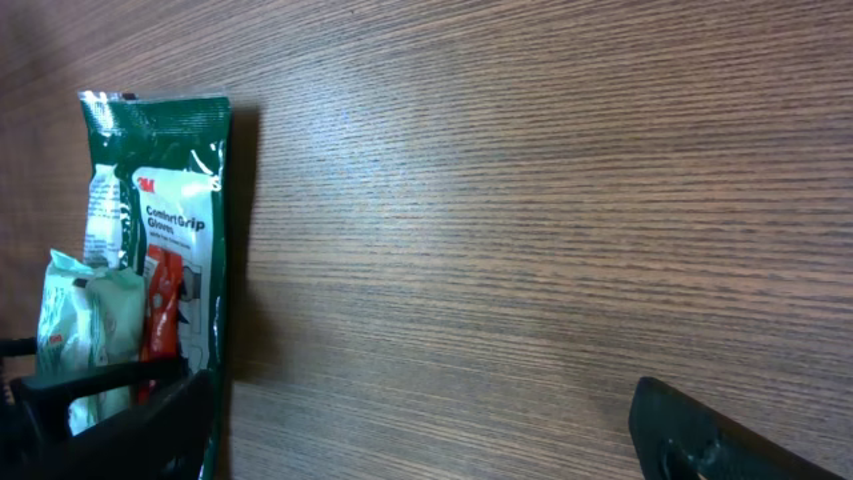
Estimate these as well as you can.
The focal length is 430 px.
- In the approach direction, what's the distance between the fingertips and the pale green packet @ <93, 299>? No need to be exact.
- Around 11 cm to go.
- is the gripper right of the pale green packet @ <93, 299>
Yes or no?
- yes
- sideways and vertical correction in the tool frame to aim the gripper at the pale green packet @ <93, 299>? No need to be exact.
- Go 17 cm left and 5 cm down.
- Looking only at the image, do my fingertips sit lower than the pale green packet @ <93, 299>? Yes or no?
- Yes.
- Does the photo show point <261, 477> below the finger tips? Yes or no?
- Yes.
